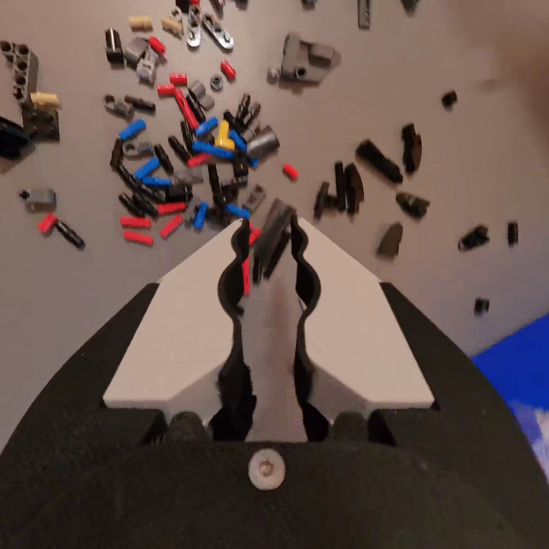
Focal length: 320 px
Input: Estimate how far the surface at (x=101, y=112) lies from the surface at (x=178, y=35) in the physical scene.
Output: about 6.5 centimeters
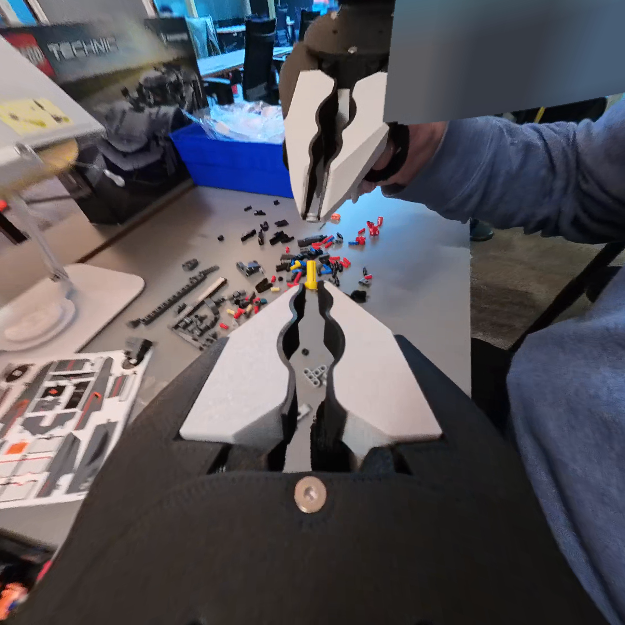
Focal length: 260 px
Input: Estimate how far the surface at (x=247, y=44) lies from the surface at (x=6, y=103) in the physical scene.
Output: about 218.0 centimeters
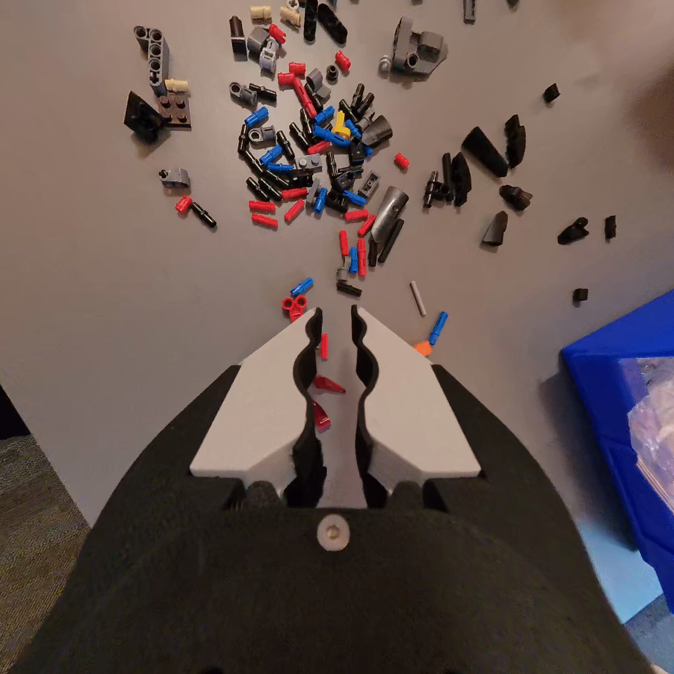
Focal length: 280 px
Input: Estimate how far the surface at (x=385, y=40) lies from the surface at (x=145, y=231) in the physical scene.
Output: about 19.7 centimeters
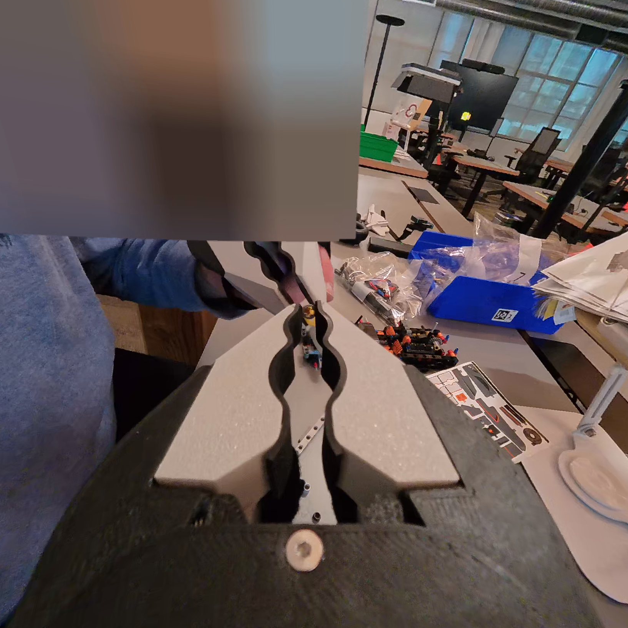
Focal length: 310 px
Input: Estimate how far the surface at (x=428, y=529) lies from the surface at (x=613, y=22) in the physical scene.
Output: about 827.9 centimeters
